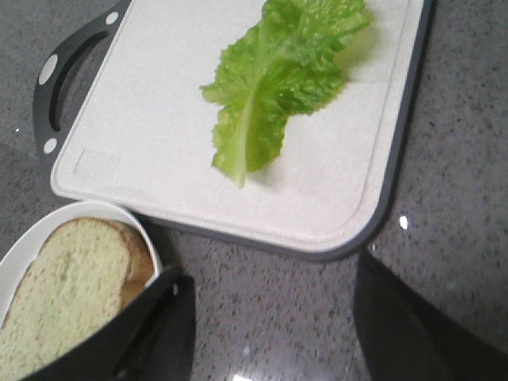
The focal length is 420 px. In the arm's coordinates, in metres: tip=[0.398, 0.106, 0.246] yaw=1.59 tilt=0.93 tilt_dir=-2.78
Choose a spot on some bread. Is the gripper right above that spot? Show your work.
Bread: at (92, 265)
Spot straight below the gripper: (378, 346)
Error right in the image ≈ -0.183 m
Error up in the image ≈ 0.061 m
Image right, in the arm's axes = (cos(yaw), sin(yaw)) = (cos(1.59), sin(1.59)) = (-0.019, 1.000)
Image up, in the arm's axes = (-sin(yaw), cos(yaw)) = (-1.000, -0.019)
Move = error right × image right + error up × image up = -0.183 × (-0.019, 1.000) + 0.061 × (-1.000, -0.019) = (-0.058, -0.184) m
New position = tip + move = (0.398, 0.106) + (-0.058, -0.184) = (0.340, -0.078) m
Distance to move = √((-0.058)² + (-0.184)²) = 0.193 m
Lined up (within 0.02 m)? 0.193 ≥ 0.02, so no
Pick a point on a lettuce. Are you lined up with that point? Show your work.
Lettuce: at (278, 73)
Spot straight below the gripper: (378, 346)
Error right in the image ≈ -0.038 m
Error up in the image ≈ 0.180 m
Image right, in the arm's axes = (cos(yaw), sin(yaw)) = (cos(1.59), sin(1.59)) = (-0.019, 1.000)
Image up, in the arm's axes = (-sin(yaw), cos(yaw)) = (-1.000, -0.019)
Move = error right × image right + error up × image up = -0.038 × (-0.019, 1.000) + 0.180 × (-1.000, -0.019) = (-0.179, -0.041) m
New position = tip + move = (0.398, 0.106) + (-0.179, -0.041) = (0.219, 0.065) m
Distance to move = √((-0.179)² + (-0.041)²) = 0.184 m
Lined up (within 0.02 m)? 0.184 ≥ 0.02, so no
